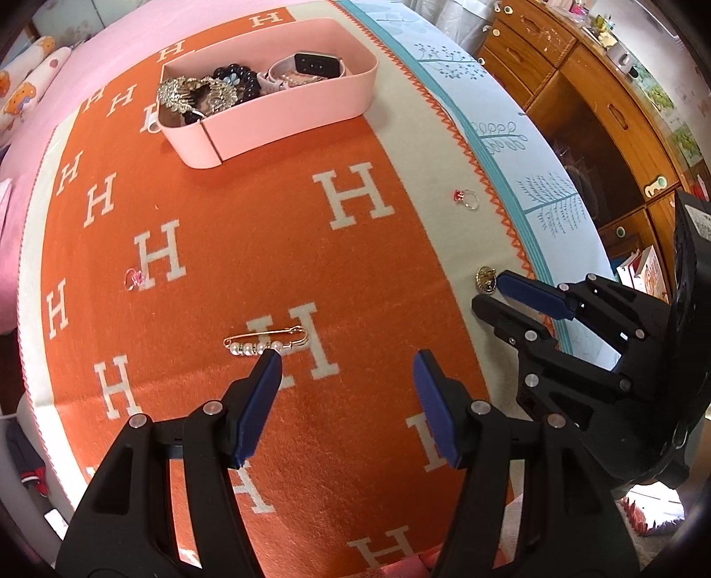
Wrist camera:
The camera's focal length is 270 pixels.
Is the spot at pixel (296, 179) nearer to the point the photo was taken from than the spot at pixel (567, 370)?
no
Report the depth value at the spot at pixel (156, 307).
156 millimetres
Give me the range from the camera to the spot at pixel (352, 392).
154 millimetres
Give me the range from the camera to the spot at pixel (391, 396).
155 millimetres
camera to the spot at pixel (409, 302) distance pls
169 millimetres
